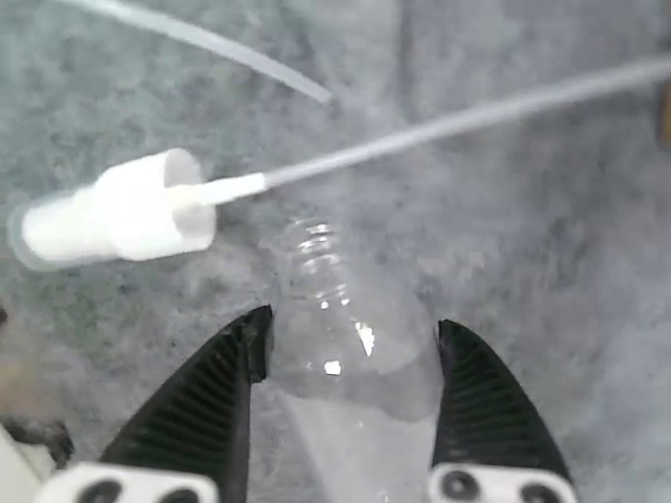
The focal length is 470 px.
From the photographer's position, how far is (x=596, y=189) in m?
0.13

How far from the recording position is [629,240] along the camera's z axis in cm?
13.3

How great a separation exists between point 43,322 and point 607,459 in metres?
0.19

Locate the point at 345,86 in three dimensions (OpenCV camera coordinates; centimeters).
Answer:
(0.0, -4.0, 11.5)

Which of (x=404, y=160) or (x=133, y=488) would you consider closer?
(x=133, y=488)

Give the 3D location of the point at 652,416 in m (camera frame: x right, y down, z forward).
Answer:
(0.102, 0.054, 0.157)

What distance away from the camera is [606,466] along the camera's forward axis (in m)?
0.17

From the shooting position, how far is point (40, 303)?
5.44 inches

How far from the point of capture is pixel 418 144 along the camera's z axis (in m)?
0.12

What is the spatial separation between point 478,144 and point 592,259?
0.05 metres

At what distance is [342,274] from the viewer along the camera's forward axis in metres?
0.14

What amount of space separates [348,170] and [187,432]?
2.85 inches

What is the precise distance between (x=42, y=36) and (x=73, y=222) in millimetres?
44

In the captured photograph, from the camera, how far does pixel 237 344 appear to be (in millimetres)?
117

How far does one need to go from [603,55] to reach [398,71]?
0.05 m

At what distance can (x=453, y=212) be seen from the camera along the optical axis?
0.424 ft

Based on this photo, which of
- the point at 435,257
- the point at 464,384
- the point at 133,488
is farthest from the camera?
the point at 435,257

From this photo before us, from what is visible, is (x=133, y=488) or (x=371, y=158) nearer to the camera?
(x=133, y=488)

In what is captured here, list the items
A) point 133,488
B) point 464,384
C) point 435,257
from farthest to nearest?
1. point 435,257
2. point 464,384
3. point 133,488

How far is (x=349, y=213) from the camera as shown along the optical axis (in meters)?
0.13

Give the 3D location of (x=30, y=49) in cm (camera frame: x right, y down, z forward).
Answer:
(-7.3, -4.7, 11.0)

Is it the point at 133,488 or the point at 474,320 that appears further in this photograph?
the point at 474,320

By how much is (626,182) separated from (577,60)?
0.04 meters
